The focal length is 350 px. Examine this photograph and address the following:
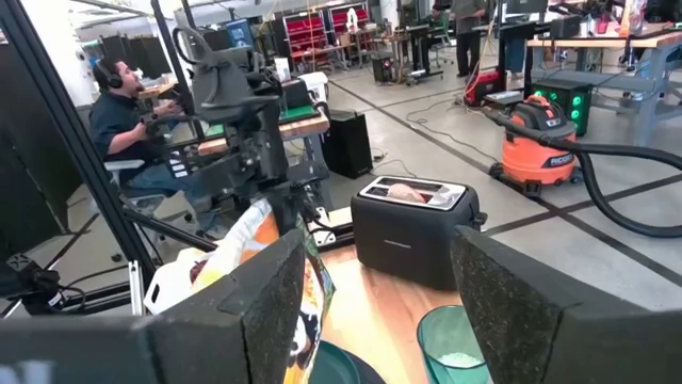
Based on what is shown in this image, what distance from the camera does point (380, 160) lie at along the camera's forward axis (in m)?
3.614

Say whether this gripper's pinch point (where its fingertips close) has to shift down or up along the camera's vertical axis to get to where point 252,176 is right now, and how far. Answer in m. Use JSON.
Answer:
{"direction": "up", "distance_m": 0.035}

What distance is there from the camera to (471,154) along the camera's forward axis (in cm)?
339.6

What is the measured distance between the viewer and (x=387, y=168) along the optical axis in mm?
3421

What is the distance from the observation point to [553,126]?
8.051 ft

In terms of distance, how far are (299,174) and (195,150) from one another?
1979mm

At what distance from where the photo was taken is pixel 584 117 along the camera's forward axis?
307.4 cm

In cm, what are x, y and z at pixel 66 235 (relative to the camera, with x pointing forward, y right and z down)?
(326.6, -261.6, 43.2)

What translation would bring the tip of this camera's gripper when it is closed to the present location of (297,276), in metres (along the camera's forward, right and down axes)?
(-0.014, -0.022, 0.005)

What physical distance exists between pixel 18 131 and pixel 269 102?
3.715 metres

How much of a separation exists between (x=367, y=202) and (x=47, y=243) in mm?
3718

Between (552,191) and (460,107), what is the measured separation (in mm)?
2696

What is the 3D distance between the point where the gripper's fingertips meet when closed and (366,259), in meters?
0.662

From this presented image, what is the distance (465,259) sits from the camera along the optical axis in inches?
3.65

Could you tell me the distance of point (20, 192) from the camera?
115.58 inches

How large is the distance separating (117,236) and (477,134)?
373.1 cm

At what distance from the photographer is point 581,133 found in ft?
10.203

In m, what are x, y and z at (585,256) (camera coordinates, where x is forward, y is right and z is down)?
(1.865, 1.337, 0.362)

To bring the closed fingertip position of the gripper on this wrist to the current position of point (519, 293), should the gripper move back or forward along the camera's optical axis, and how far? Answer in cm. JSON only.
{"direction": "back", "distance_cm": 4.1}

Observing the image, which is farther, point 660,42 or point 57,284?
point 660,42

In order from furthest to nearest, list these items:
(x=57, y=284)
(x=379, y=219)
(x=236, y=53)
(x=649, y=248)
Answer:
(x=649, y=248) > (x=57, y=284) > (x=379, y=219) > (x=236, y=53)

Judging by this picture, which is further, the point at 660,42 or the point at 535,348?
the point at 660,42

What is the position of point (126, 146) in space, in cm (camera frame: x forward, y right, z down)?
(219.2, -136.8, -27.7)

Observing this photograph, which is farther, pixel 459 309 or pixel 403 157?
pixel 403 157

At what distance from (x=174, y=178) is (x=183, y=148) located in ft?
0.703

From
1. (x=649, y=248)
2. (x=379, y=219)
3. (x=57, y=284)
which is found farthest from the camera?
(x=649, y=248)

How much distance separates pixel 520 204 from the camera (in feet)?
8.082
